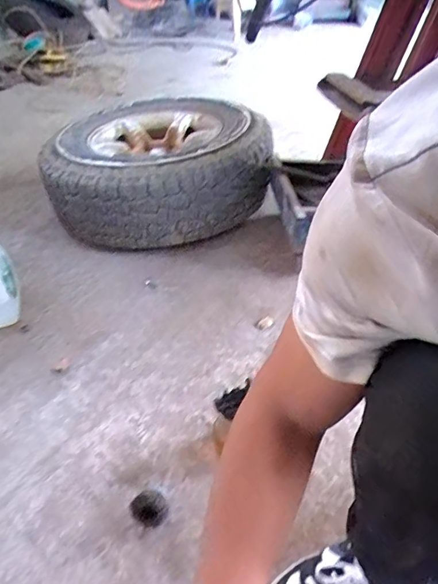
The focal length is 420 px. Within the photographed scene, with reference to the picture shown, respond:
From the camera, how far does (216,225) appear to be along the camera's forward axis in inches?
46.85

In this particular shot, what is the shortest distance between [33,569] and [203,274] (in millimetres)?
717

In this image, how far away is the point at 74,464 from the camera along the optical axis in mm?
719

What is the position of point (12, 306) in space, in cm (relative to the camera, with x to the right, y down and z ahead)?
(-50.0, 3.6, 102.8)

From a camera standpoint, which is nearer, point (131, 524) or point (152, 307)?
point (131, 524)

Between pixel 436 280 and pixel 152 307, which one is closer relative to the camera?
pixel 436 280

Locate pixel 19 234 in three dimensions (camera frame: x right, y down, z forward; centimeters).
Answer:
(-66.7, -19.1, 141.5)

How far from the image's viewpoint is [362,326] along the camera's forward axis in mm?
243

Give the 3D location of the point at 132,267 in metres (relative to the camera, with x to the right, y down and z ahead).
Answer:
(-0.235, -0.066, 1.149)

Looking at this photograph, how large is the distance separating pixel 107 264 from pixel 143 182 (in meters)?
0.259

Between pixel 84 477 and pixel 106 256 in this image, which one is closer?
pixel 84 477

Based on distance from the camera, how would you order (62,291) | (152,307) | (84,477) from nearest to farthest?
(84,477) → (152,307) → (62,291)

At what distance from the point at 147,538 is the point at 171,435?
16.3cm

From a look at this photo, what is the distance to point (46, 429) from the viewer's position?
78.2 cm

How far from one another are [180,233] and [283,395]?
0.856 m

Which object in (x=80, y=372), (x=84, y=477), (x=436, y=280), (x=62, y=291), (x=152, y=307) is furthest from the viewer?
(x=62, y=291)

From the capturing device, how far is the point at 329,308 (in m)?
0.260

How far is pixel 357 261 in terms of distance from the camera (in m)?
0.227

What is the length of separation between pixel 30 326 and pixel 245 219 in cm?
64.9

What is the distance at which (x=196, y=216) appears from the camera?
3.705ft

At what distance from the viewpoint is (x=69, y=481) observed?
0.696 m

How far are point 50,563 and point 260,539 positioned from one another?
39.3 centimetres

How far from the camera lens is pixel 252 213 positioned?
125.6cm
